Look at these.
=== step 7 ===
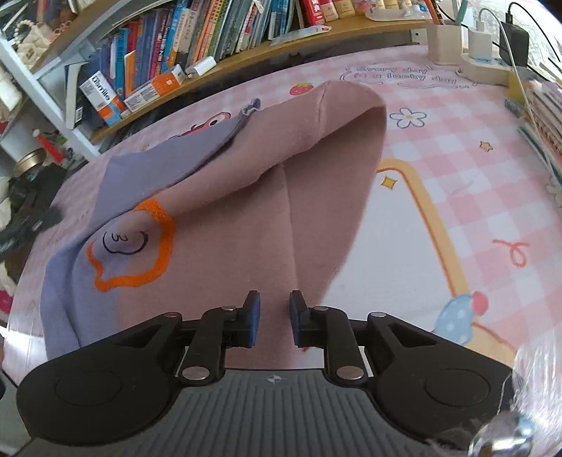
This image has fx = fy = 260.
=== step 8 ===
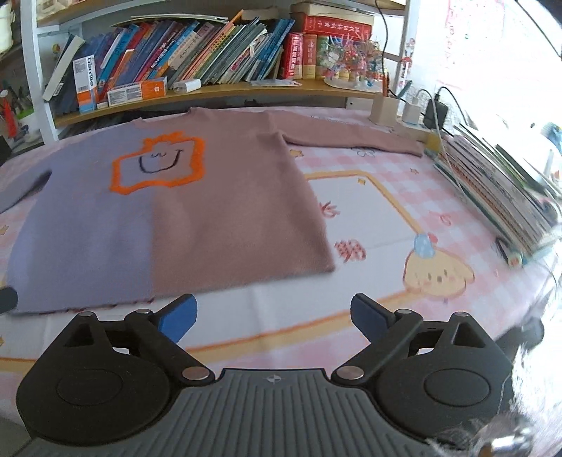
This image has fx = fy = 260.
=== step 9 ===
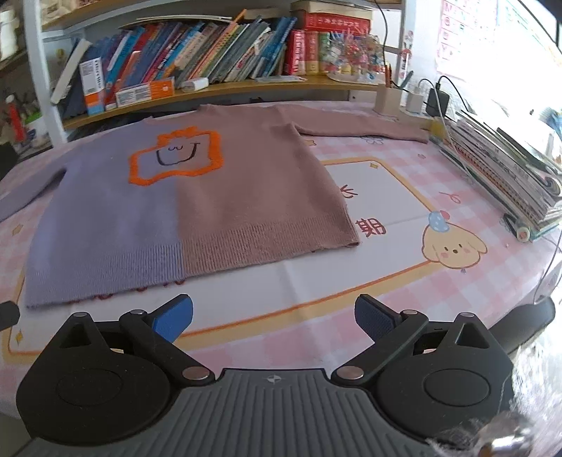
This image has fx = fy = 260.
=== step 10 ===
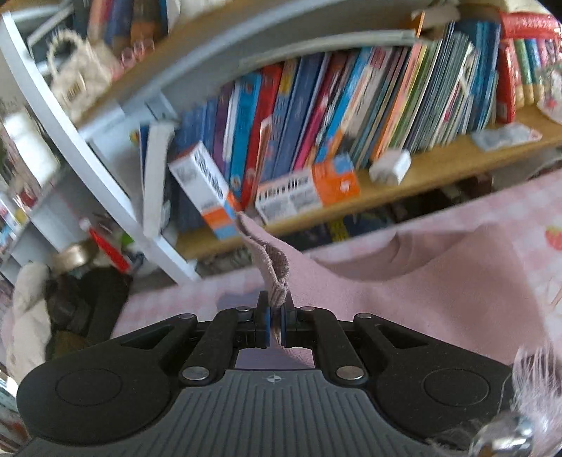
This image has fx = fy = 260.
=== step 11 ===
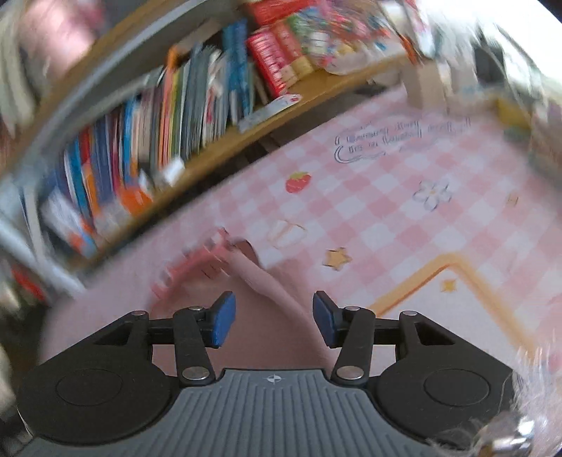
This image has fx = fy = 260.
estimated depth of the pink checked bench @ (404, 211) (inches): 9
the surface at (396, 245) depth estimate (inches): 9
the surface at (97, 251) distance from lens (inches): 19
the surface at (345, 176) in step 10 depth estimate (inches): 13
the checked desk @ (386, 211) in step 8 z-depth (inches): 12
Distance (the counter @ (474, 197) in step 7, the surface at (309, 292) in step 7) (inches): 6
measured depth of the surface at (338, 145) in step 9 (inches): 15
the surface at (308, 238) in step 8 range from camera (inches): 10
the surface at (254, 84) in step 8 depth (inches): 22
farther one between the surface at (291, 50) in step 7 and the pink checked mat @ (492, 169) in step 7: surface at (291, 50) in step 7
